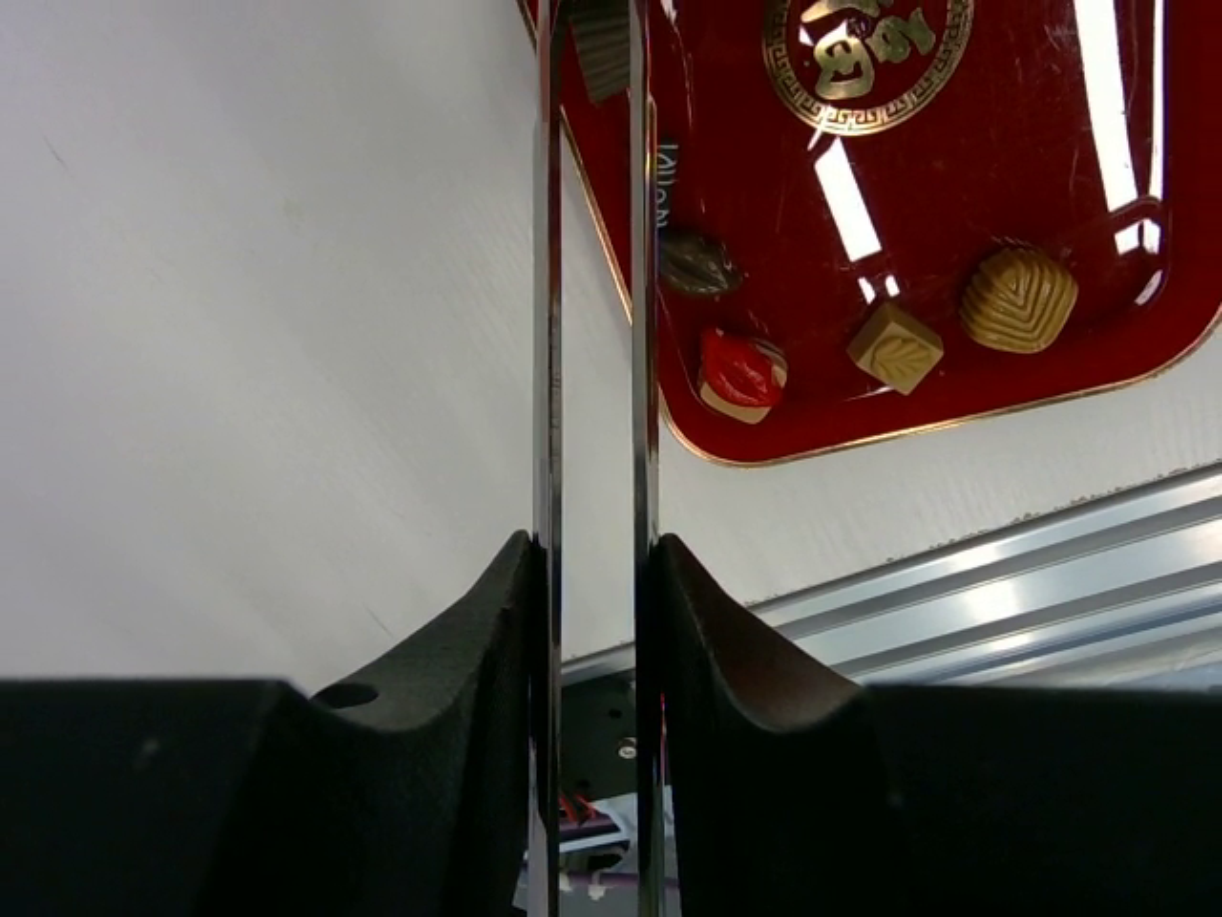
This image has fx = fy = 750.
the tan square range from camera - 23.4 cm.
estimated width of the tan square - 2.5 cm.
